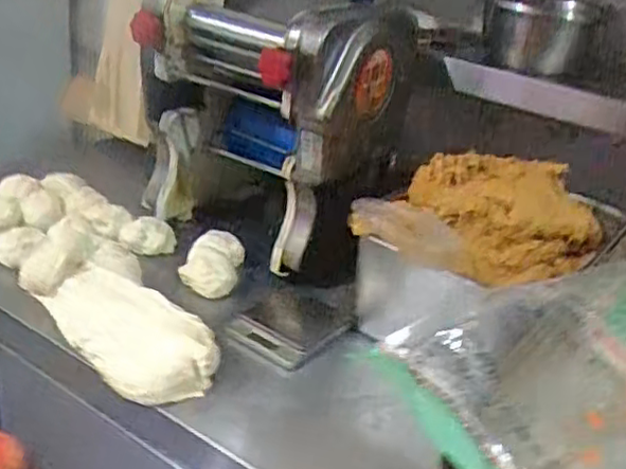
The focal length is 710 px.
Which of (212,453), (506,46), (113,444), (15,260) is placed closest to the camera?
(212,453)

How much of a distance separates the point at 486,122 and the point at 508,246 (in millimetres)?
291

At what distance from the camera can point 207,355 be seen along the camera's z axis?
0.760m

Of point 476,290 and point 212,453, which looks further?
point 476,290

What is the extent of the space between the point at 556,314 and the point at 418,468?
0.450m

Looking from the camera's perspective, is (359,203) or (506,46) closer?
(359,203)

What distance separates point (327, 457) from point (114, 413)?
0.279 m

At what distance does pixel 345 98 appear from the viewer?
1011 mm

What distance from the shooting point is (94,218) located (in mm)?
1032

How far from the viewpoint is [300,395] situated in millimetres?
792

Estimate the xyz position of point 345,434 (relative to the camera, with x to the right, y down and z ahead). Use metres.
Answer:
(0.037, 0.223, 0.794)

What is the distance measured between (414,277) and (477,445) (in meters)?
0.455

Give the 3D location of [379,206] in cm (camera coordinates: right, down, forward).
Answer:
(6.8, -2.8, 72.9)

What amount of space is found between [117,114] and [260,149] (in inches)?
10.03

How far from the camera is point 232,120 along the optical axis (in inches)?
39.94

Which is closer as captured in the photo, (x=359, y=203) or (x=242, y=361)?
(x=359, y=203)

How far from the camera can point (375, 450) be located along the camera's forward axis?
871 millimetres

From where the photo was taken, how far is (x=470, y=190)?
35.08 inches

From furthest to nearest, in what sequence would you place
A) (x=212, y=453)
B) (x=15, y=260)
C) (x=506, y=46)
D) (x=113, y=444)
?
1. (x=506, y=46)
2. (x=15, y=260)
3. (x=113, y=444)
4. (x=212, y=453)

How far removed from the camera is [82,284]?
846 millimetres

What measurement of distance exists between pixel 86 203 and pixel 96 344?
33.5 cm

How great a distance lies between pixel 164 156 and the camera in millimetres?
1033

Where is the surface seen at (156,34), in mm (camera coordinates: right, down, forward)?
(-202, -258, 919)
